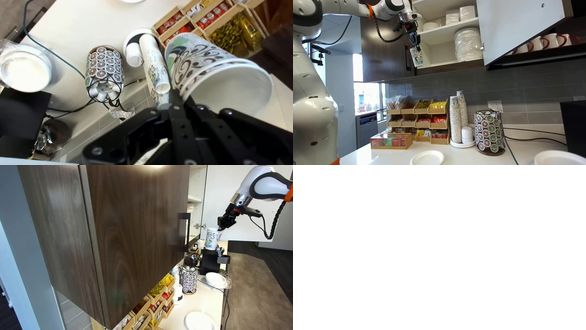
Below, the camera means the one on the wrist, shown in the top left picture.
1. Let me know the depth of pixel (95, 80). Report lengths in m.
Maybe 0.751 m.
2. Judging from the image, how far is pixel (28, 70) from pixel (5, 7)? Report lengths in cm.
I'd say 104.3 cm.
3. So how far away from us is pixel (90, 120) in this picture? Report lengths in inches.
Approximately 48.0 in.
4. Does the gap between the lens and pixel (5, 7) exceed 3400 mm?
nope
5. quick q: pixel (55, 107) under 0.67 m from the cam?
nope
